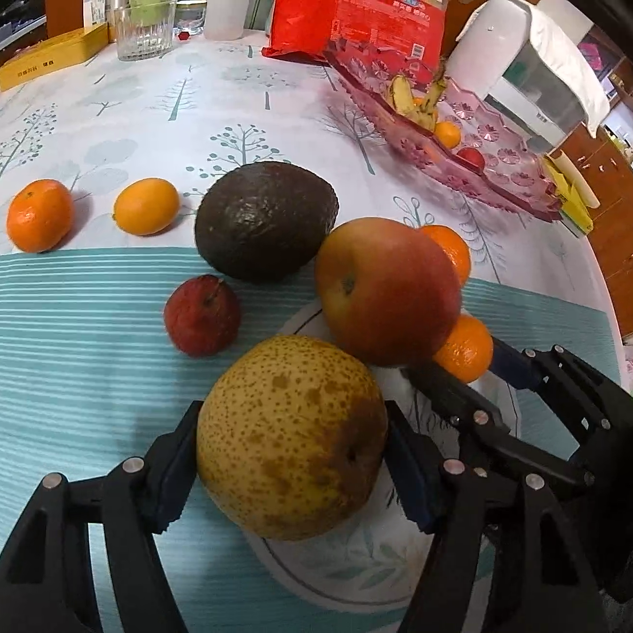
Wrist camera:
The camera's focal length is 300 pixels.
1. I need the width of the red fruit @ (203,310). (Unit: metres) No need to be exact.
0.03 metres
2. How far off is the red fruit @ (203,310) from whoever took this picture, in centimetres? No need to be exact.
12 centimetres
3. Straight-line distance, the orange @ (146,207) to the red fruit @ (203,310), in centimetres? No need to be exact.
7 centimetres
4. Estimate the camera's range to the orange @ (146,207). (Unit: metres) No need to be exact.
0.13 metres
